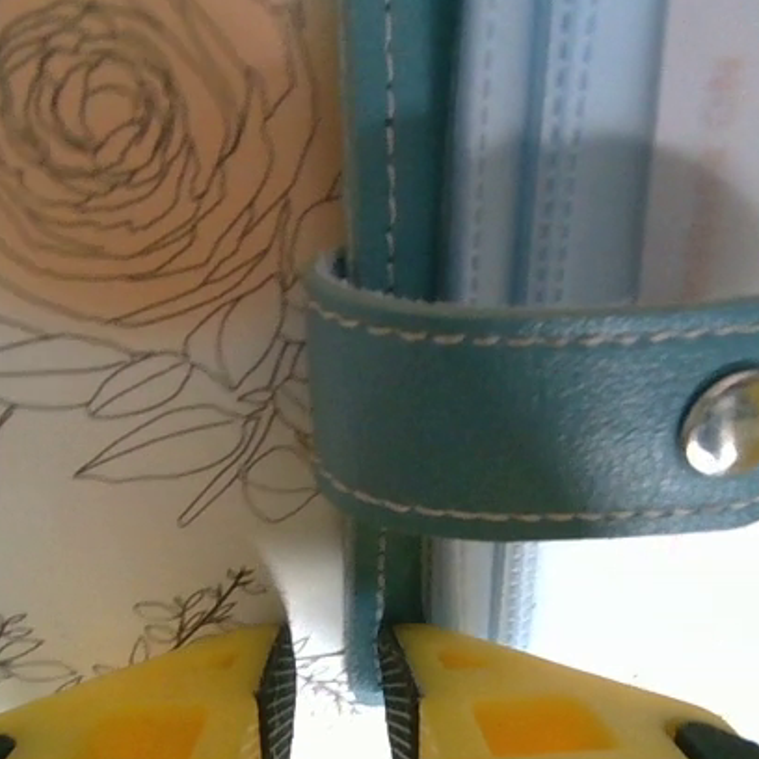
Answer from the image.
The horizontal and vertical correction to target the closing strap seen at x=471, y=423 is 10 millimeters right and 43 millimeters up.
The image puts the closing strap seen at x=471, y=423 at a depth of 59 millimeters.
